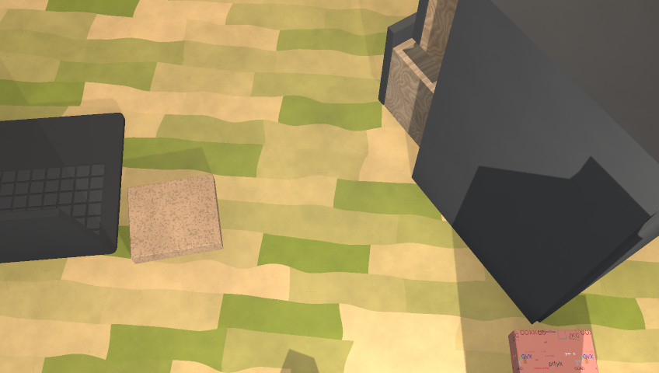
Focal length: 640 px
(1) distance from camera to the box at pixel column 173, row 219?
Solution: 79.4 centimeters
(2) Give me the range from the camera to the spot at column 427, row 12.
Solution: 66.5 centimeters
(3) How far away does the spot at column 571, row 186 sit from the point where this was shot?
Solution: 55.2 centimeters
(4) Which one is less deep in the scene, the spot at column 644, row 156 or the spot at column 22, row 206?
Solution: the spot at column 644, row 156
